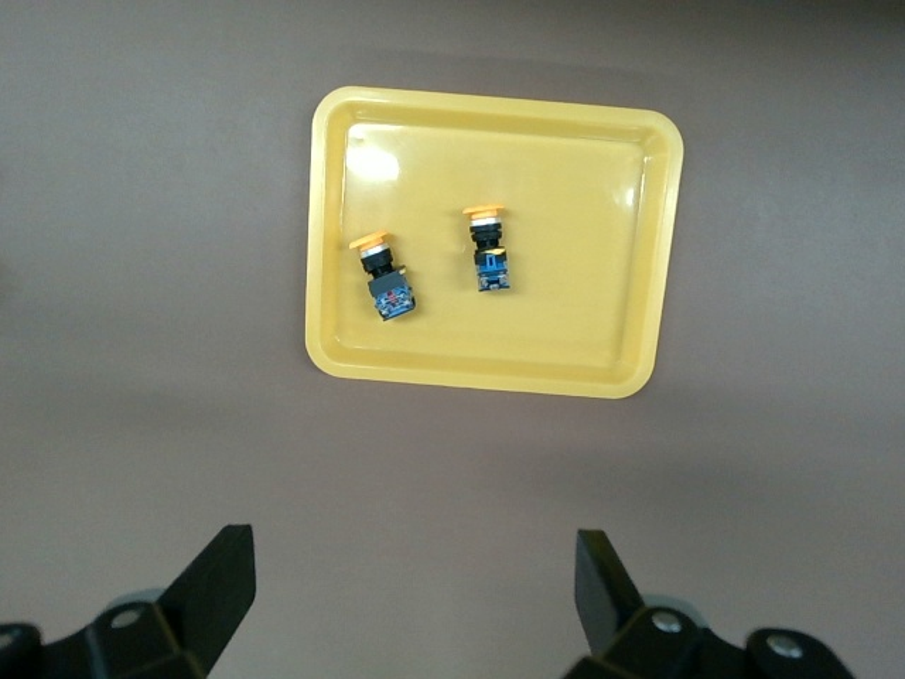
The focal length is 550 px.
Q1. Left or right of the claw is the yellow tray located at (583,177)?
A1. right

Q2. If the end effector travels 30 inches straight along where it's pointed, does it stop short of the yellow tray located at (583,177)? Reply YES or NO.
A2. NO.

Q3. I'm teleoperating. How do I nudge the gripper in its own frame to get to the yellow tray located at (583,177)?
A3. Right by 5.3 inches, up by 6.8 inches, forward by 14.7 inches.

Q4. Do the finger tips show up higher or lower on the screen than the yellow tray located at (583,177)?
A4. Lower.

